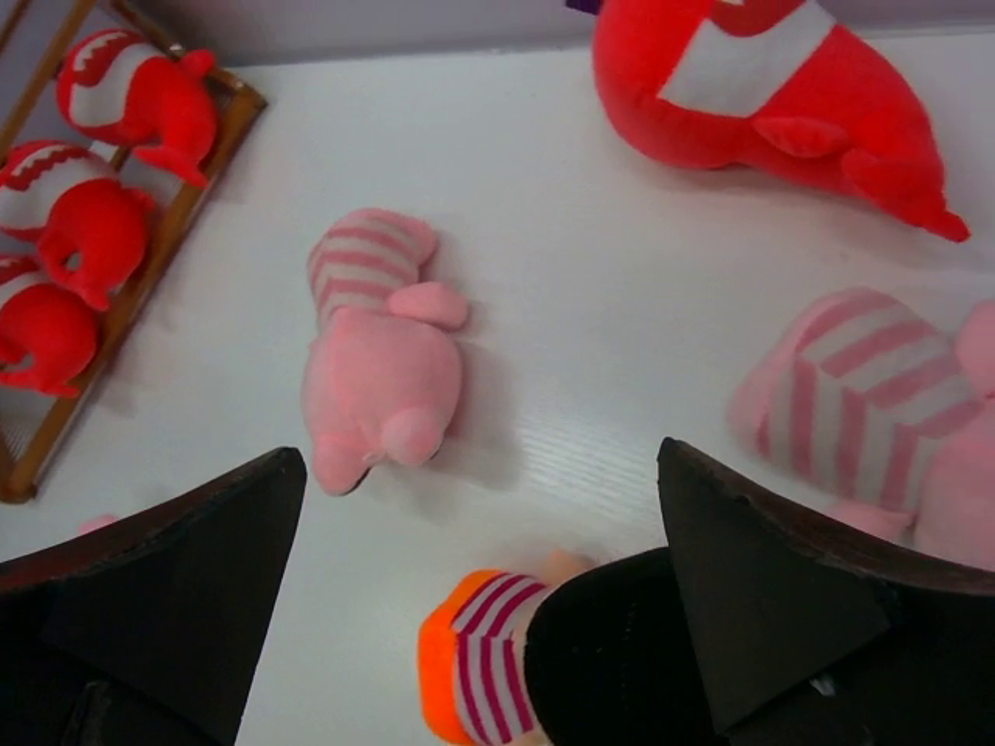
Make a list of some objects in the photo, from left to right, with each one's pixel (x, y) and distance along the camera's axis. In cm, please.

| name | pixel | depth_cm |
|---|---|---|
| red plush toy | [42, 322] | 57.3 |
| red plush toy | [89, 230] | 56.6 |
| red plush toy | [112, 86] | 57.2 |
| wooden rack | [240, 104] | 59.8 |
| pink striped plush toy | [383, 379] | 35.6 |
| pink striped plush toy | [482, 665] | 28.1 |
| red plush toy | [781, 87] | 29.3 |
| pink striped plush toy | [863, 398] | 23.8 |

